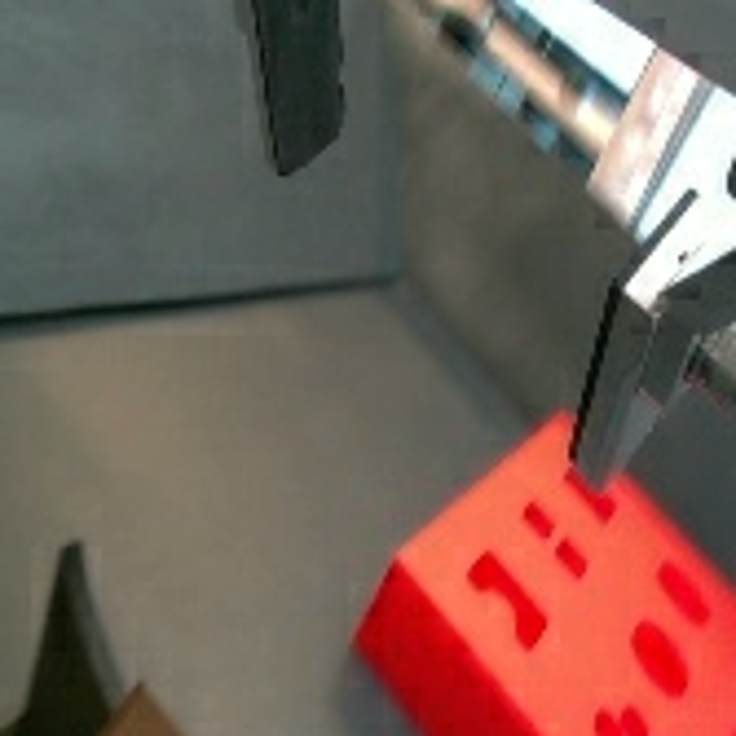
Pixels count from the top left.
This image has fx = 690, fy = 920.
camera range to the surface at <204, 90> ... 478 mm
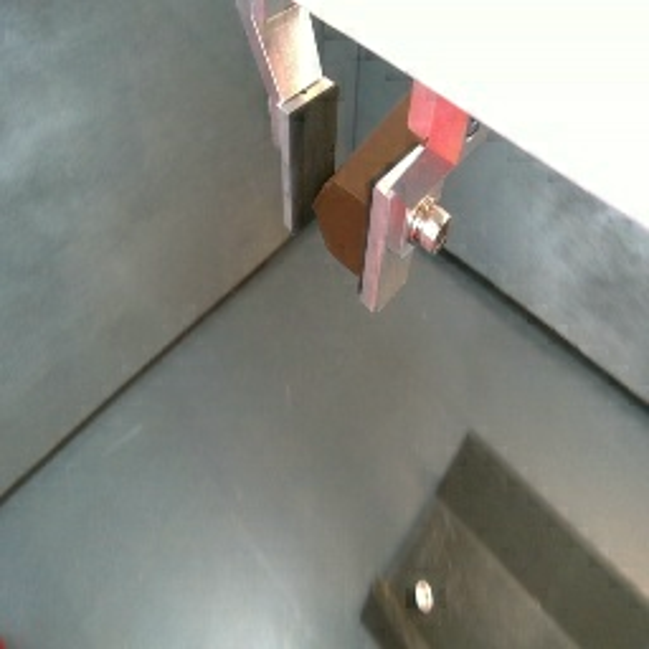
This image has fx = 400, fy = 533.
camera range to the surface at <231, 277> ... 346 mm
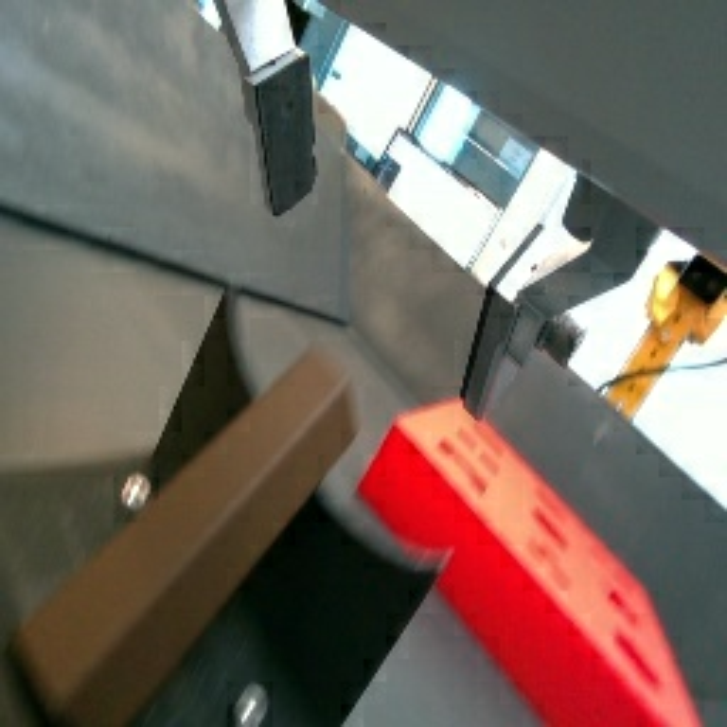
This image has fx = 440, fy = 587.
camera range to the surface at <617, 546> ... 482 mm
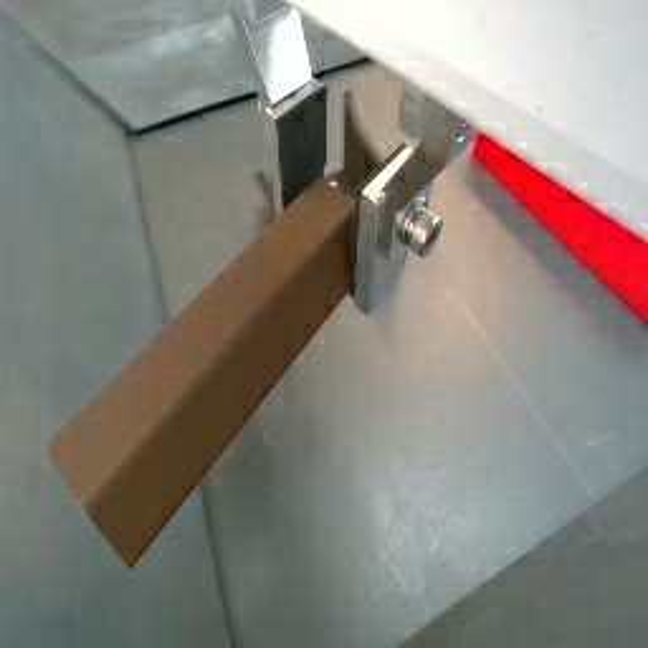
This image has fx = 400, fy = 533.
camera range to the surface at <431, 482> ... 281 mm
